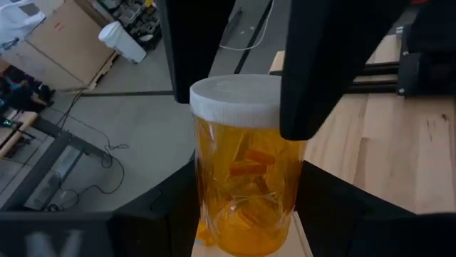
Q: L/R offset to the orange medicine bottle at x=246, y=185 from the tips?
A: 0.4 cm to the left
